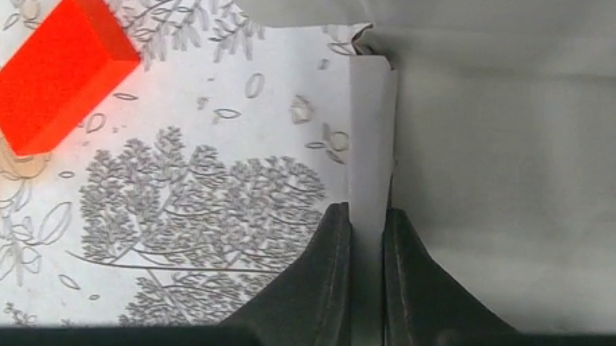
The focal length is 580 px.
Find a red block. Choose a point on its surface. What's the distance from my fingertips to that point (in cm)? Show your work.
Where the fingertips would meet: at (373, 221), depth ≈ 14.9 cm
Red block: at (75, 55), depth ≈ 16.7 cm
Forward = object depth − fingertip depth = 16.7 − 14.9 = 1.8 cm
Right of the fingertips ≈ -8.7 cm
Down from the fingertips ≈ -4.6 cm
Total distance = √(forward² + right² + down²) = √(1.8² + (-8.7)² + (-4.6)²) = 10.0 cm
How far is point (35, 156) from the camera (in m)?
0.19
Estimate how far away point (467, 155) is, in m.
0.14
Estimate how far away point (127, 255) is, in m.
0.19
